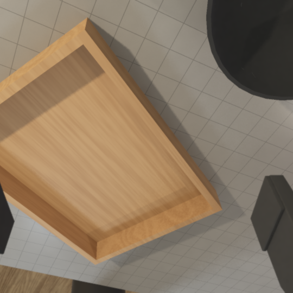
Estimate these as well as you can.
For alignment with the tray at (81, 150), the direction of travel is left.
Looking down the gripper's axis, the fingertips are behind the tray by 0.171 meters.
